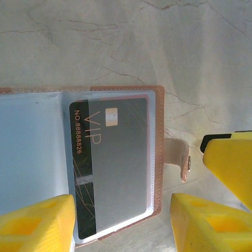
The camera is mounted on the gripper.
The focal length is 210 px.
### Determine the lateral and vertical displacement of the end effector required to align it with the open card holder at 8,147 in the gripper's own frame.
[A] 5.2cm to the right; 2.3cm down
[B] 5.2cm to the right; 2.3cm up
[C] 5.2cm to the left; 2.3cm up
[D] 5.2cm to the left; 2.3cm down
[C] 5.2cm to the left; 2.3cm up

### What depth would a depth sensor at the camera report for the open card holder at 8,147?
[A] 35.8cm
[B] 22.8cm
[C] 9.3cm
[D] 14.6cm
[C] 9.3cm

